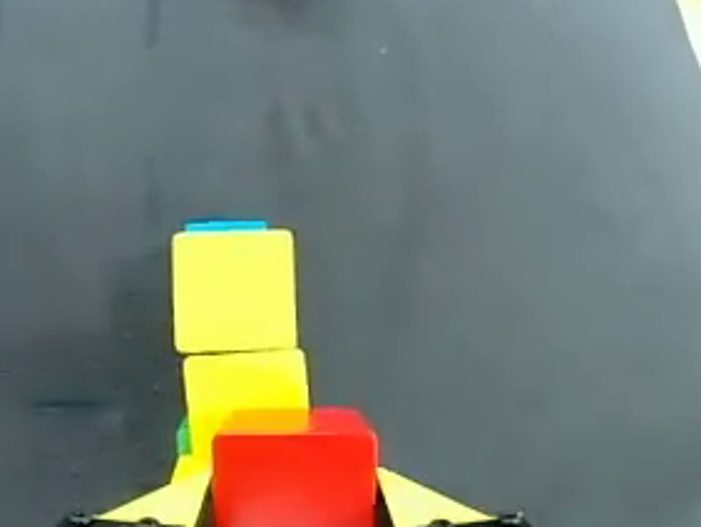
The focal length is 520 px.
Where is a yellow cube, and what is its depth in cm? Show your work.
Location: (232, 277)
Opposite edges: (232, 233), (236, 352)
Apparent span = sqrt((236 - 232)^2 + (352 - 233)^2) = 119 px
True span: about 3.0 cm
Depth = focal length * true span / apparent span = 520 * 3.0 / 119 = 13.1 cm
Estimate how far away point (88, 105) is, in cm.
22.0
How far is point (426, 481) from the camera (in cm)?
22.3
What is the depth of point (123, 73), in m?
0.224
